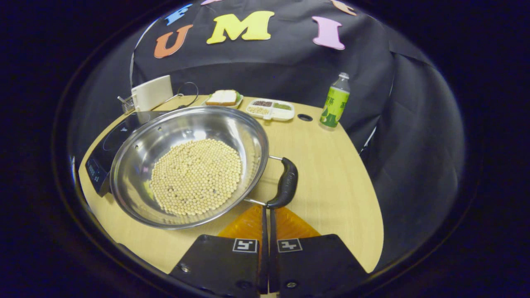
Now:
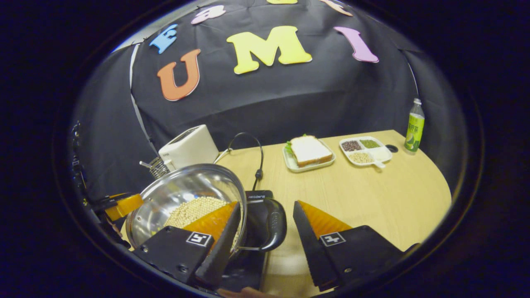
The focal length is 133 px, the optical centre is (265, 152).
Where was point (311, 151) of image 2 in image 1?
[223, 98]
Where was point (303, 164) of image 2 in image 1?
[209, 104]
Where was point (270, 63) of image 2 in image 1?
[234, 38]
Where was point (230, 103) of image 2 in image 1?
[195, 63]
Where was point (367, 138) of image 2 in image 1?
[286, 104]
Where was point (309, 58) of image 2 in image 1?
[268, 37]
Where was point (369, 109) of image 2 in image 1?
[314, 87]
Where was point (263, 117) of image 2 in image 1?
[214, 76]
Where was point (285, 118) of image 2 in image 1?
[230, 80]
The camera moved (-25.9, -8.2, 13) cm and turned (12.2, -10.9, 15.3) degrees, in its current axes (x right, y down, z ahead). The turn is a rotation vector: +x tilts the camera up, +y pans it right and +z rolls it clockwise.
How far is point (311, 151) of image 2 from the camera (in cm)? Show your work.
Same point in image 1: (223, 98)
Lens distortion: too large to triangulate
Depth by eye ≈ 38.8 cm
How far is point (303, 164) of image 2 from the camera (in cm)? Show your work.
Same point in image 1: (209, 104)
Lens distortion: too large to triangulate
Depth by eye ≈ 36.6 cm
